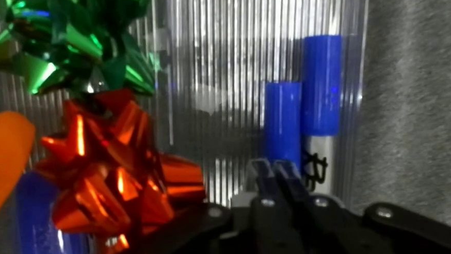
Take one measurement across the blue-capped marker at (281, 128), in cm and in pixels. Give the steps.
True span ≈ 1.6 cm
Edges: (264, 128), (300, 128)
Span in the image = 300 - 264 = 36 px
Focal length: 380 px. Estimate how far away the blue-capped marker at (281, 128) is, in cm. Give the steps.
Depth = focal length * true span / span in the image = 380 * 1.6 / 36 = 16.9 cm
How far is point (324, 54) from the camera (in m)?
0.165
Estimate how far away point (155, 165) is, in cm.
12.6
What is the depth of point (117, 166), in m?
0.120
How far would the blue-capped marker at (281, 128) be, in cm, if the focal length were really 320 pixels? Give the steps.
Depth = focal length * true span / span in the image = 320 * 1.6 / 36 = 14.2 cm
